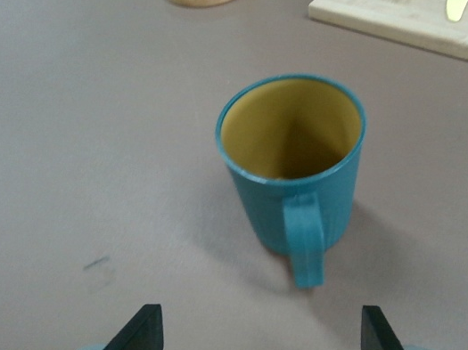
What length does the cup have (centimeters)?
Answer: 11.7cm
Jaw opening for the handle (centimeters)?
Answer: 1.8cm
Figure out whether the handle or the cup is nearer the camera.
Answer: The handle
